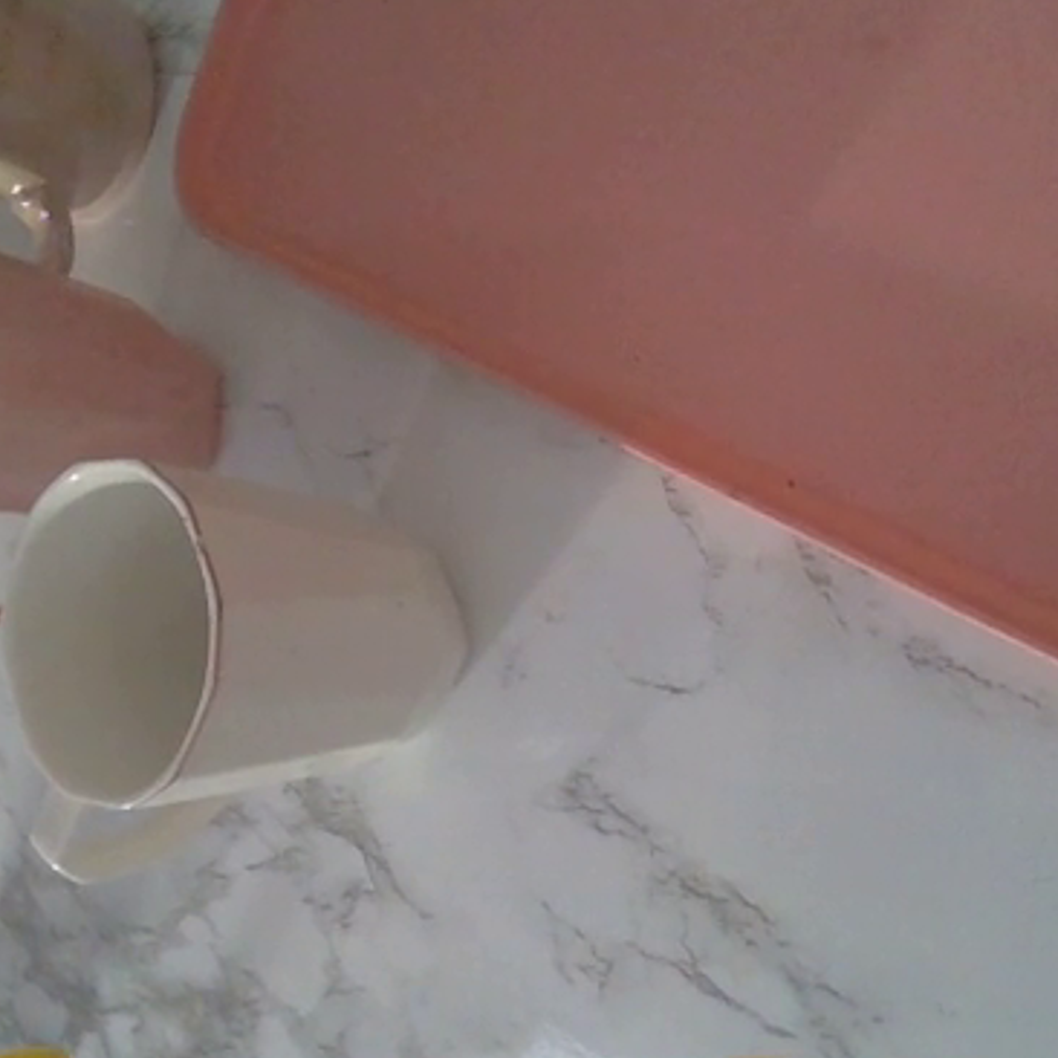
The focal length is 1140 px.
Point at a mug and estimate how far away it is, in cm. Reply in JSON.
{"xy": [218, 640], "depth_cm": 24.8}
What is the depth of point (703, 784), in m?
0.29
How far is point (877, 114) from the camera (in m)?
0.26
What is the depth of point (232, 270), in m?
0.41
